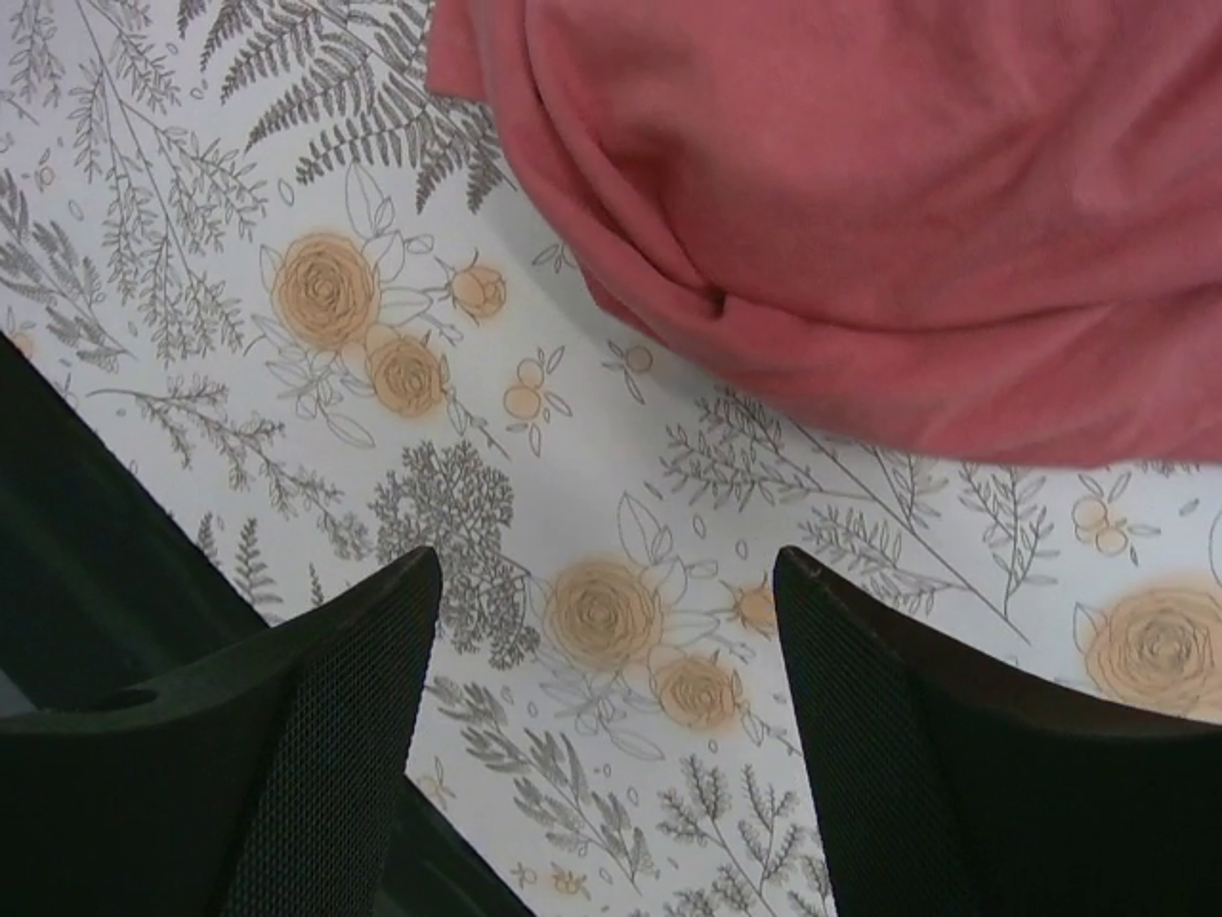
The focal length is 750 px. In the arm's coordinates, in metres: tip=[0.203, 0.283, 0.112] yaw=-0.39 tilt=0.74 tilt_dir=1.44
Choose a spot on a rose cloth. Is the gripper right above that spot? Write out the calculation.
Rose cloth: at (927, 220)
Spot straight below the gripper: (679, 479)
Offset right in the picture: about 0.064 m
Offset up in the picture: about 0.071 m
Picture right, in the arm's axes = (cos(yaw), sin(yaw)) = (cos(-0.39), sin(-0.39)) = (0.925, -0.380)
Picture up, in the arm's axes = (-sin(yaw), cos(yaw)) = (0.380, 0.925)
Move = offset right * picture right + offset up * picture up = 0.064 * (0.925, -0.380) + 0.071 * (0.380, 0.925) = (0.086, 0.041) m
New position = tip + move = (0.203, 0.283) + (0.086, 0.041) = (0.289, 0.324) m
Length of the move = sqrt(0.086^2 + 0.041^2) = 0.095 m
Lined up (within 0.02 m)? 0.095 >= 0.02, so no
